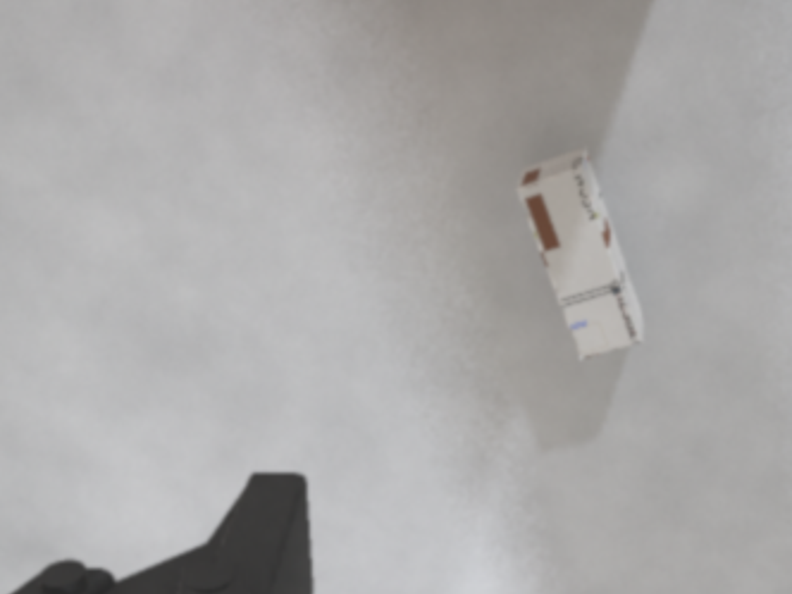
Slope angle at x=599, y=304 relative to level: 0°
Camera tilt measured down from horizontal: 64°
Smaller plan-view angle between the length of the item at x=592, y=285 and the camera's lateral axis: 66°
